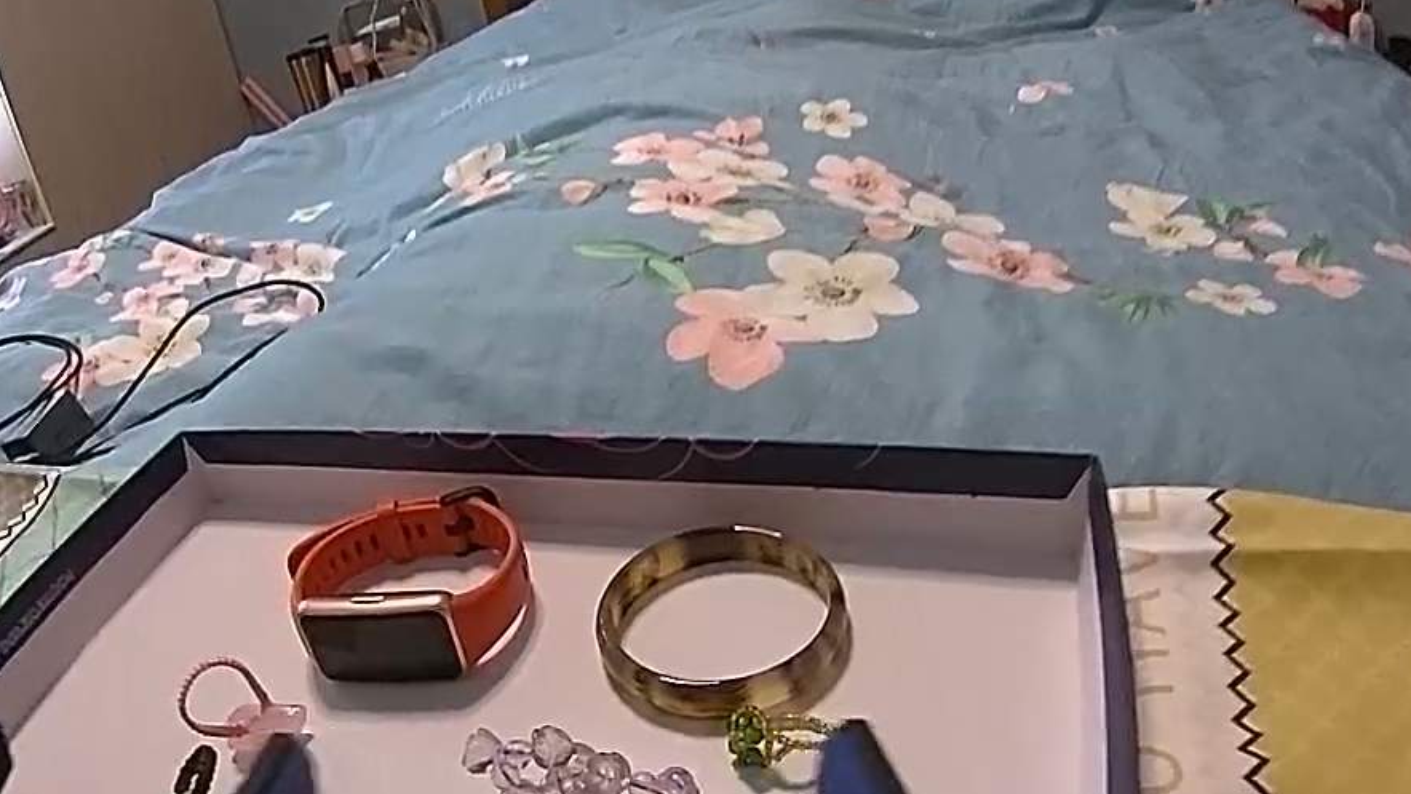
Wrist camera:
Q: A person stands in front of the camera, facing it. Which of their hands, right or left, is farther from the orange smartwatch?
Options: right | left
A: left
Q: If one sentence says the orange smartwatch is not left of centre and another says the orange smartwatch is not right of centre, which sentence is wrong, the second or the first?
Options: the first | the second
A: the first
